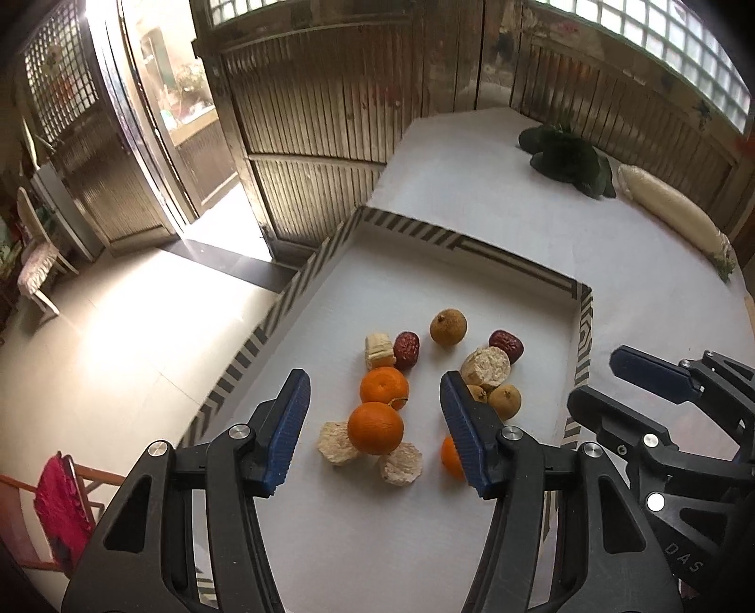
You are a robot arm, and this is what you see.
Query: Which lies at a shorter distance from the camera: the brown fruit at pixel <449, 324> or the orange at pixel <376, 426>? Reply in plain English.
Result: That's the orange.
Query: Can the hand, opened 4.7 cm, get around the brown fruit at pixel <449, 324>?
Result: yep
